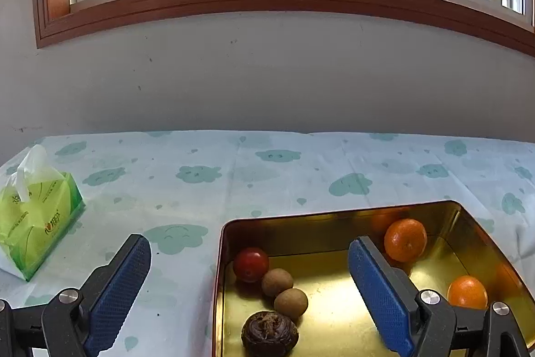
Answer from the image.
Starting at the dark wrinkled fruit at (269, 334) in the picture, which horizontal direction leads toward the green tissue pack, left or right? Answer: Left
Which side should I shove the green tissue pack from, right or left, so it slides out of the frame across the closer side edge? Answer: Right
